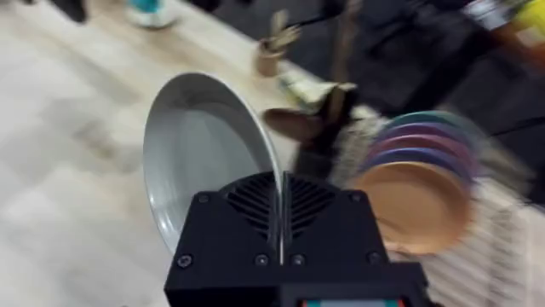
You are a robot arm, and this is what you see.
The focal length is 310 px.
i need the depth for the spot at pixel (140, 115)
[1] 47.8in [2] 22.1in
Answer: [2]
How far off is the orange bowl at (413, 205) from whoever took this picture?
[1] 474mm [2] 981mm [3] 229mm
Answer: [1]
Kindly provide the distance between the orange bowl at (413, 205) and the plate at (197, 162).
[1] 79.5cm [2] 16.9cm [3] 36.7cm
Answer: [3]
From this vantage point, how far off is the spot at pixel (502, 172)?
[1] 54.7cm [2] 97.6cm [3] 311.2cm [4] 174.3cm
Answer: [4]
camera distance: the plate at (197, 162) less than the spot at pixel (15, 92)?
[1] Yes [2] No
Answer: [1]
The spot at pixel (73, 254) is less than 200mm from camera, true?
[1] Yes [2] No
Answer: [2]
